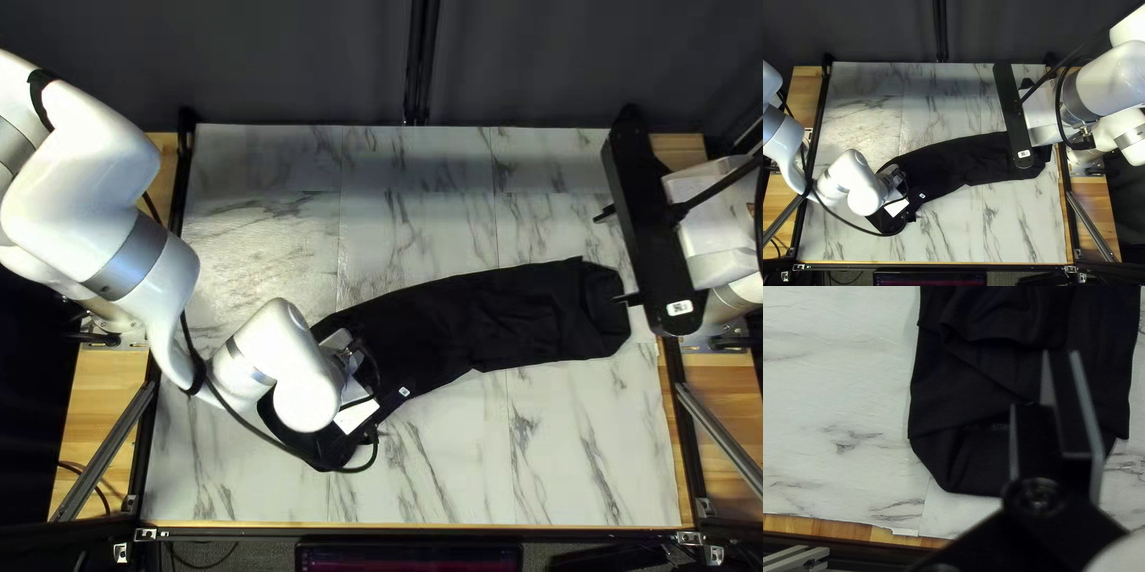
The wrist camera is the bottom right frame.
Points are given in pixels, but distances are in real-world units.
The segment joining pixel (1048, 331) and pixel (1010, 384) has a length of 57mm.
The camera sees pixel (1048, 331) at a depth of 534mm.
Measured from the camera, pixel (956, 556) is 104mm away.
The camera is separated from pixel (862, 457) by 580mm.
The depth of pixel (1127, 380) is 579mm.
